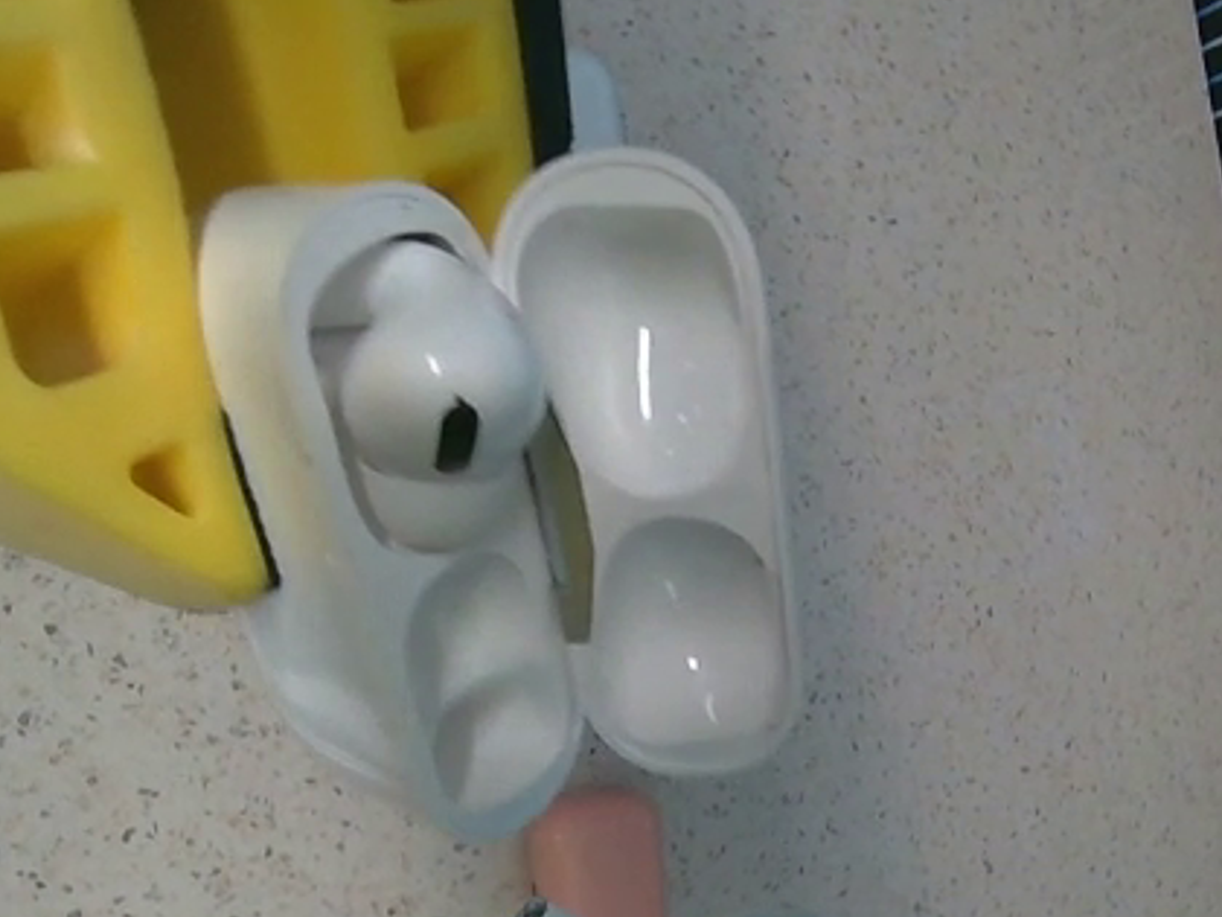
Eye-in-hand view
Planning a pinch grasp: is the white charging case at pixel [426, 671] narrower than the 0.9 in finger gap? Return a boolean. Answer: false
Give me a length estimate for the earbud at pixel [426, 356]. Report lengths in inches. A rough figure will do. Leave out the unit. Answer: 1
For a 1 in opening, is the earbud at pixel [426, 356] narrow enough? Return a boolean. Answer: true
Distance of the white charging case at pixel [426, 671] from the lens, in inches? A rough figure will do. Leave out the unit. Answer: 4
